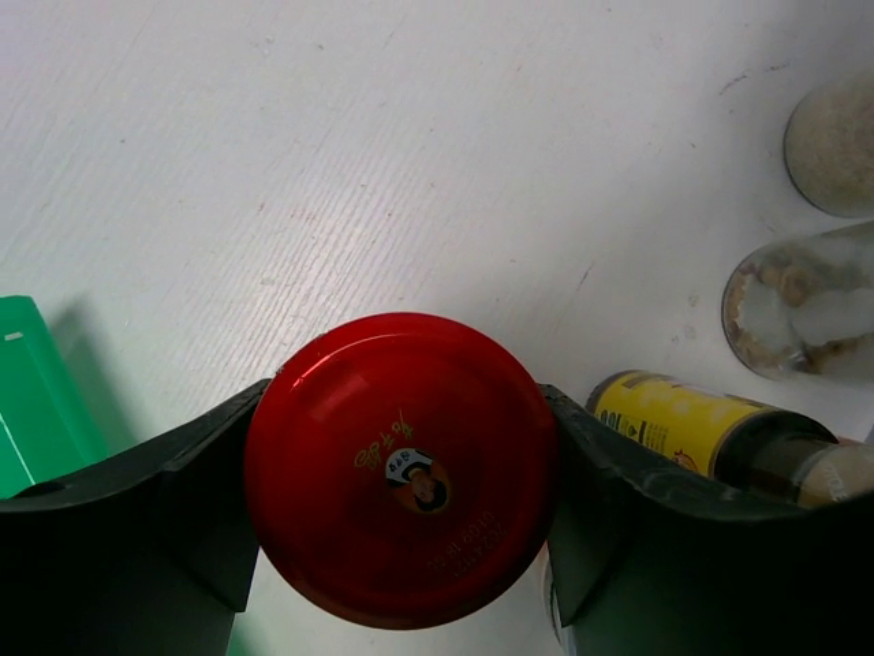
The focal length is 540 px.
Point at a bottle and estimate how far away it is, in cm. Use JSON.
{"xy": [799, 297], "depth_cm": 20.0}
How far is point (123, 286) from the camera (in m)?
0.237
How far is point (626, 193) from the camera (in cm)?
24.6
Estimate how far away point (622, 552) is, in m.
0.083
